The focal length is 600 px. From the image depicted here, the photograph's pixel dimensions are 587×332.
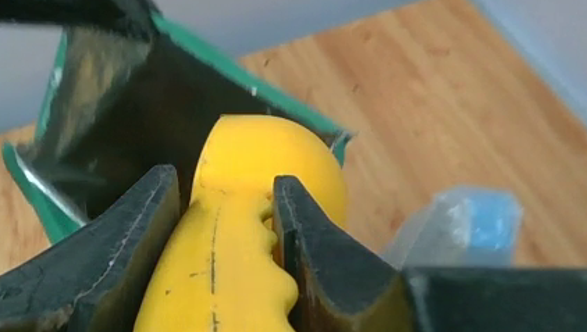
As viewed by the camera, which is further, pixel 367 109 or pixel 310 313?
pixel 367 109

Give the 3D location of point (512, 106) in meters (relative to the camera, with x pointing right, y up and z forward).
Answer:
(0.248, 0.069, 0.695)

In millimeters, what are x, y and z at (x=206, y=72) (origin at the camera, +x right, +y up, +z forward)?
(-39, 42, 263)

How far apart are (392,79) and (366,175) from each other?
143 millimetres

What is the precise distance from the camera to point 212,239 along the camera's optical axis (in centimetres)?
10.1

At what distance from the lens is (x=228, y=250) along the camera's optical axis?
9.5cm

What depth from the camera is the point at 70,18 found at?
0.25 meters

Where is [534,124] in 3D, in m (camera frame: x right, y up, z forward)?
(0.266, 0.048, 0.680)

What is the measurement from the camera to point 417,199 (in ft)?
2.08

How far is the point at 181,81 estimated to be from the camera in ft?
0.87

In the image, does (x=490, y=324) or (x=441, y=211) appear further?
(x=441, y=211)

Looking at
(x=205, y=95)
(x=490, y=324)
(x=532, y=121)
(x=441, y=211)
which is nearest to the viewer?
(x=490, y=324)

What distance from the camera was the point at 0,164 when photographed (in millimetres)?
685

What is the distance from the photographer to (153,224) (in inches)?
4.16

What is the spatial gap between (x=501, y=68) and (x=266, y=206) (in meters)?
0.67

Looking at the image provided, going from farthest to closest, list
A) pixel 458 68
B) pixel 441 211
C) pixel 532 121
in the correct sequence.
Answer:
1. pixel 458 68
2. pixel 532 121
3. pixel 441 211

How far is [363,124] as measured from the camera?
2.269ft

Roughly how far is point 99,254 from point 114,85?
0.19m

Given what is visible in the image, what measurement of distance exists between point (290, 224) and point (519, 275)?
0.234ft

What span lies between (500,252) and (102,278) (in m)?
0.34

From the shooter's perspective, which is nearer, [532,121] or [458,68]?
[532,121]

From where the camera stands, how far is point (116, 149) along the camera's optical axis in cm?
28.2

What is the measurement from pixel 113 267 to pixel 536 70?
2.375 feet
